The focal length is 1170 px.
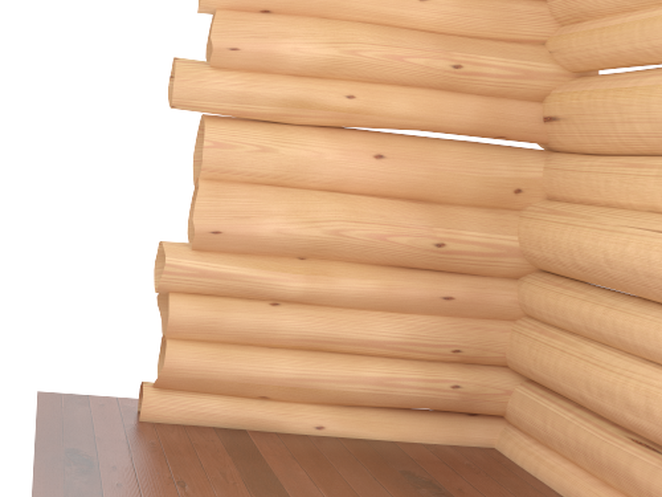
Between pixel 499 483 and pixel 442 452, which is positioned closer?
pixel 499 483

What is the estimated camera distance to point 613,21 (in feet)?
22.9

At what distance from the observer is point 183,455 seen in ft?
22.2

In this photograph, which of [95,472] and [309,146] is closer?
[95,472]

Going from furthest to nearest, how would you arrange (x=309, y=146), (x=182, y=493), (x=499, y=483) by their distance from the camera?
(x=309, y=146), (x=499, y=483), (x=182, y=493)

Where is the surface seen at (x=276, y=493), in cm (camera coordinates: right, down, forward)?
(-29, 127, 624)

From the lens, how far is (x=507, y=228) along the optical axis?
7796 mm

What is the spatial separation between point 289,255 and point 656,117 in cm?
241

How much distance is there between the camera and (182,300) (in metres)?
7.43

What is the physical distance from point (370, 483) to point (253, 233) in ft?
5.56

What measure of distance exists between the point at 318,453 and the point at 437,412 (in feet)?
3.63

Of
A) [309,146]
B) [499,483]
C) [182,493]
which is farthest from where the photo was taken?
[309,146]

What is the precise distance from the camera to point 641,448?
643cm

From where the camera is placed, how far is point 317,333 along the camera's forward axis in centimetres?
761

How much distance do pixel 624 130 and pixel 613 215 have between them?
481 millimetres

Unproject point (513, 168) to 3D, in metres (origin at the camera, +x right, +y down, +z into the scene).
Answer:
(1.18, -0.52, 7.83)

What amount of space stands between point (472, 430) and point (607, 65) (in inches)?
98.4

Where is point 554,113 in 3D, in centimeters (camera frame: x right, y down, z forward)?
(142, -87, 767)

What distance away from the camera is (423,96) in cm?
767

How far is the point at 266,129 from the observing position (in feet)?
24.6

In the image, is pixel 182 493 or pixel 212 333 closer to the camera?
pixel 182 493

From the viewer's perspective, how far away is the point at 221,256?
7441 mm

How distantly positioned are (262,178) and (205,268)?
681 millimetres
